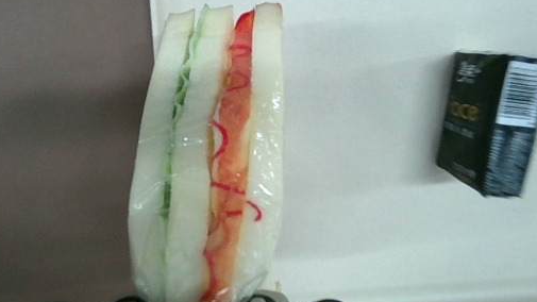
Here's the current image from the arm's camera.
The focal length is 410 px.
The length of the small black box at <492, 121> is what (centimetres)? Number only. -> 7.6
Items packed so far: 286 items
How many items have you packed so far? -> I have packed 286 items so far.
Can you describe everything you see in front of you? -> I see a wrapped white-bread sandwich with green and red layers of filling, lying on a pale surface. To its right is a small dark box with a white barcode label. A brownish-grey area fills the left side of the view.
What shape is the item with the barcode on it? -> It is a rectangular box.
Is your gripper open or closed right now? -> I can't tell, because only small dark bits show at the bottom edge of my view.
